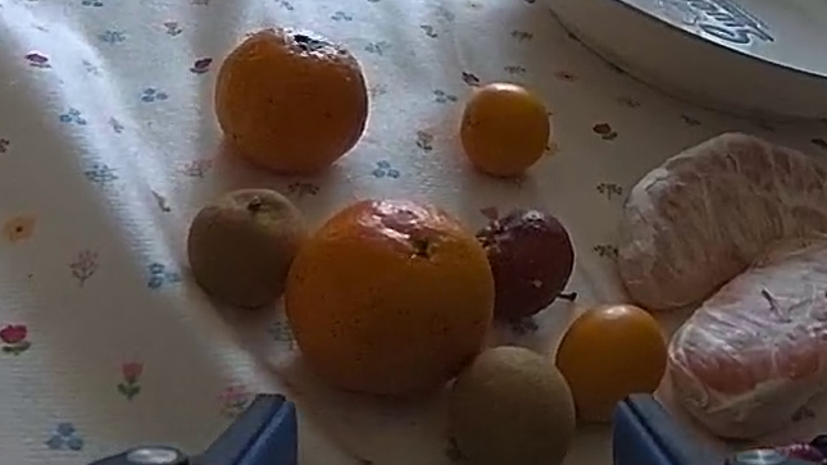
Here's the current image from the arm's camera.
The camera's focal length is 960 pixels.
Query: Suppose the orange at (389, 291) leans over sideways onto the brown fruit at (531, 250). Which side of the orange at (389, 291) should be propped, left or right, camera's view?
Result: right
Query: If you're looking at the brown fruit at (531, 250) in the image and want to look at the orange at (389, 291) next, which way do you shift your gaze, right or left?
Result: left
